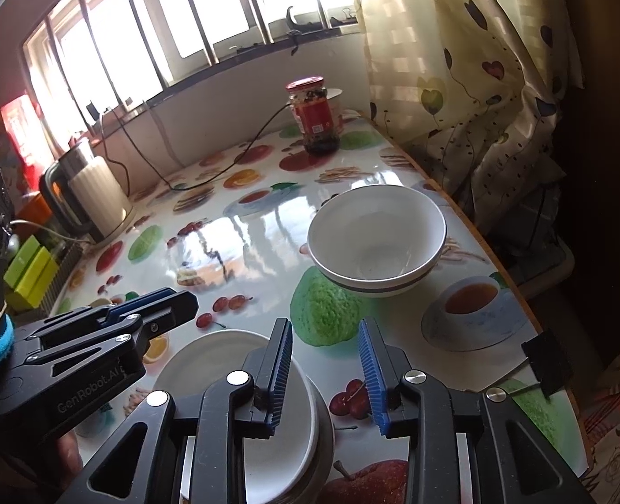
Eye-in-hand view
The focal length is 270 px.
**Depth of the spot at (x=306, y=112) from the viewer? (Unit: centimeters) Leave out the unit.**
40.7

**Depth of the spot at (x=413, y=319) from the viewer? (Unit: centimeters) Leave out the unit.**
20.7

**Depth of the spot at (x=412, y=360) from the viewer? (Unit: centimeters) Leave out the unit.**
18.3

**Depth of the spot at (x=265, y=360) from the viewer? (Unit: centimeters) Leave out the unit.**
9.2

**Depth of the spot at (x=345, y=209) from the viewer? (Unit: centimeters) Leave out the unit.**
24.4

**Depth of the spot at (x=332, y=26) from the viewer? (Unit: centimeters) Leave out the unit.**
48.2

